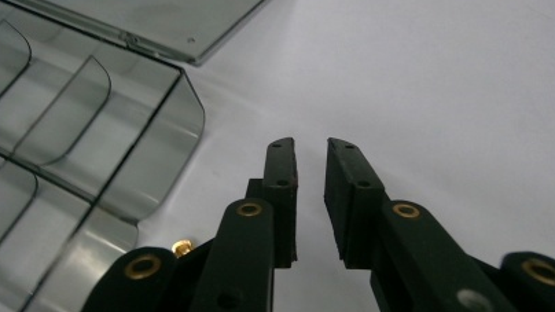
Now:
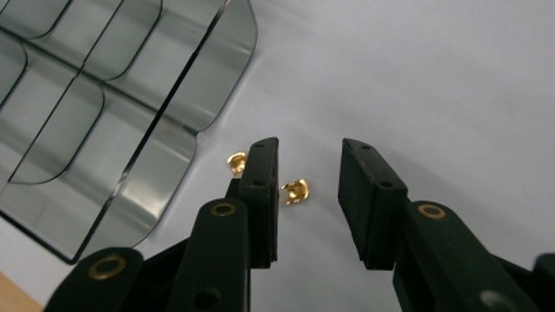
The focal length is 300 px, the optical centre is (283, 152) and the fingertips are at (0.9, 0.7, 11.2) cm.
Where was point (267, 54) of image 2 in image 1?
[216, 135]
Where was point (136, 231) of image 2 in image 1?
out of view
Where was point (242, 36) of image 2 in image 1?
[190, 117]
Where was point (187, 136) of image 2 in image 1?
[127, 225]
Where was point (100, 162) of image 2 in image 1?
[25, 258]
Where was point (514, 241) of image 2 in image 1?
out of view
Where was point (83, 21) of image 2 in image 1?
[23, 102]
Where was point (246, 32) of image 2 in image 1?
[194, 114]
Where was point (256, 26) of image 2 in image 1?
[203, 109]
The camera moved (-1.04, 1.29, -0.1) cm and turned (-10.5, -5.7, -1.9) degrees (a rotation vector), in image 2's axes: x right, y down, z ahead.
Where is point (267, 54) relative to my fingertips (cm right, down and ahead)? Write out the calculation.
Same point in image 1: (216, 135)
Lens distortion: small
Corrected for the turn = (216, 135) rotated by (10.5, 5.7, 1.9) degrees = (247, 78)
Shift in y = 78 - 54 = 24 px
Pixels from centre = 78 - 152 = -74 px
Depth = (focal length * move down - pixels from centre * move ahead) / shift = (300 * 1.29 - (-74) * (-0.1)) / 24 = (387 - 7.4) / 24 = 379.6 / 24 = 15.8 cm
Right of the camera = (x - centre x) * depth / focal length = (267 - 283) * 15.8 / 300 = -0.8 cm
Down from the camera = (y - centre y) * depth / focal length = (54 - 152) * 15.8 / 300 = -5.2 cm
From the fingertips = (right, down, depth) - fingertips = (-0.8, -5.2, 15.8) - (0.9, 0.7, 11.2) = (-1.7, -5.9, 4.6) cm
Would the fingertips close on that exact spot? no
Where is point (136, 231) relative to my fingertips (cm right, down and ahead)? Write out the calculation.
Same point in image 1: out of view, so can't triangulate
Depth ~ 13.1 cm
Right of the camera = (x - centre x) * depth / focal length = (136 - 283) * 13.1 / 300 = -6.4 cm
Down from the camera = (y - centre y) * depth / focal length = (231 - 152) * 13.1 / 300 = 3.4 cm
From the fingertips = (right, down, depth) - fingertips = (-6.4, 3.4, 13.1) - (0.9, 0.7, 11.2) = (-7.3, 2.7, 1.9) cm
Would the fingertips close on that exact spot? no
